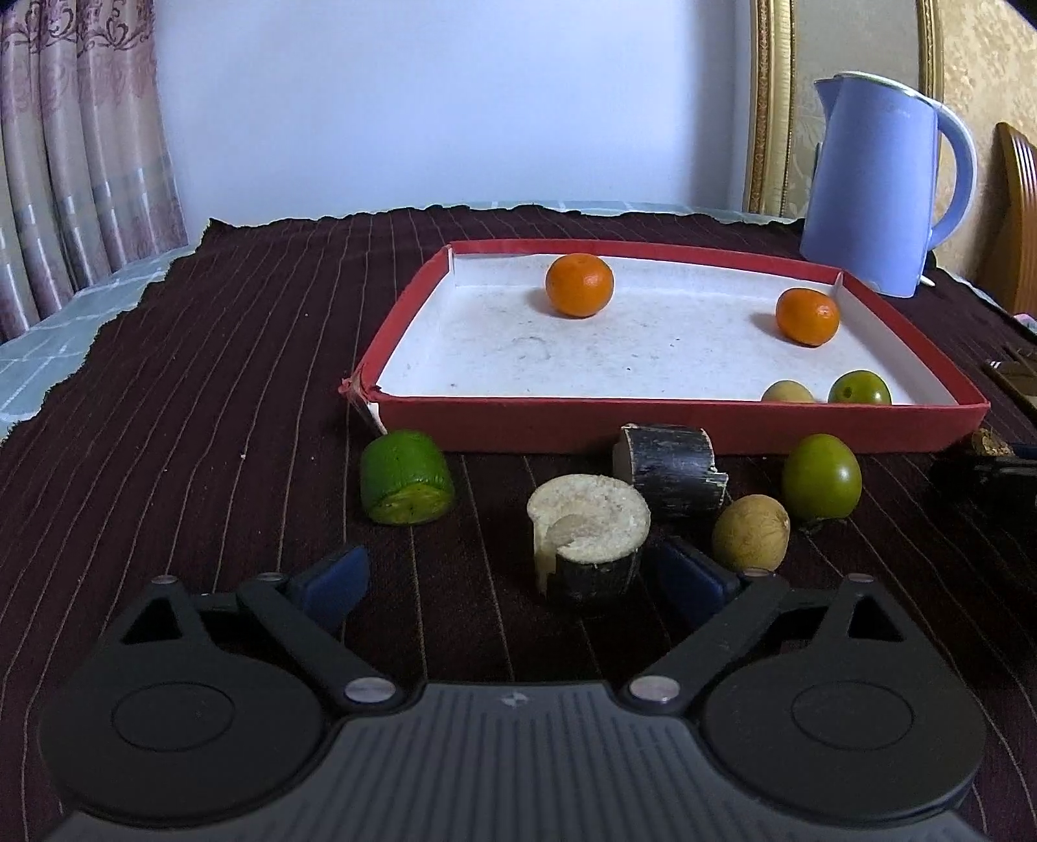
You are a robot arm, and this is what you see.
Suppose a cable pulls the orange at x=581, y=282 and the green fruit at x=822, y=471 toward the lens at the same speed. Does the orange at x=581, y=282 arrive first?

no

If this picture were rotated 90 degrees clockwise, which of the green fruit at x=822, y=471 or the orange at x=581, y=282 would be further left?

the green fruit

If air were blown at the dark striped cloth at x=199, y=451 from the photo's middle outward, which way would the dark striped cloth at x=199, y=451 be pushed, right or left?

left

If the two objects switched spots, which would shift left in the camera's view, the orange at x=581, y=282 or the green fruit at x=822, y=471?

the green fruit

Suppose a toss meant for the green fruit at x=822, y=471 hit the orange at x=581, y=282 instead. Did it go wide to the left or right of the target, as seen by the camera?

left

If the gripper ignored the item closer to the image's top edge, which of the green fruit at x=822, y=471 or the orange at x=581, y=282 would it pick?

the green fruit

